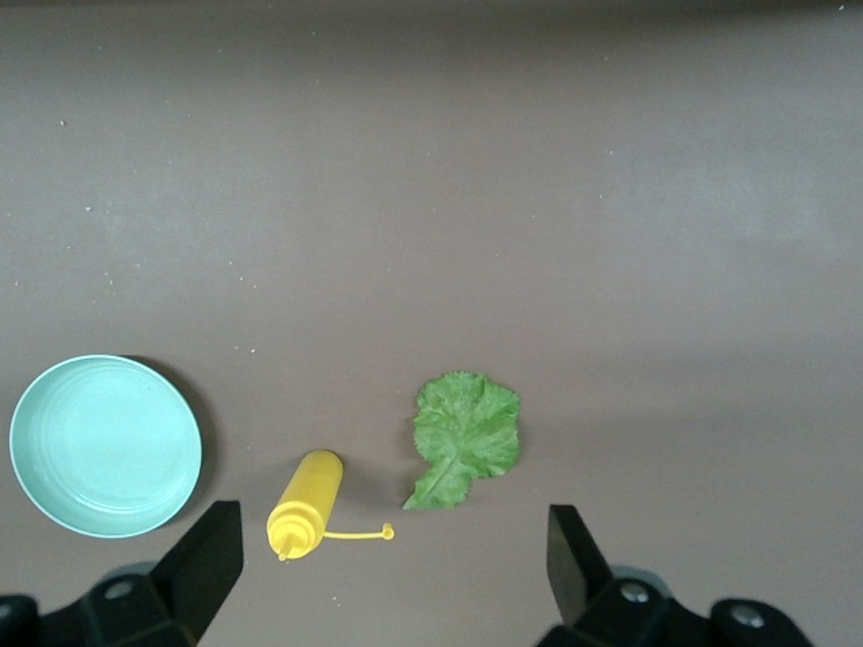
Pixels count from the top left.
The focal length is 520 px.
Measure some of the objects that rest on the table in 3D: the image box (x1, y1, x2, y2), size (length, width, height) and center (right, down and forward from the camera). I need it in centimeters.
1. yellow squeeze bottle: [267, 450, 394, 561]; [10.0, 3.7, 16.1]; [-8.4, 16.5, 49.3] cm
2. green leaf: [405, 372, 519, 508]; [15.0, 11.0, 1.9]; [3.6, 12.9, 56.0] cm
3. turquoise plate: [9, 355, 202, 538]; [19.6, 19.0, 2.0]; [-34.8, 13.3, 56.0] cm

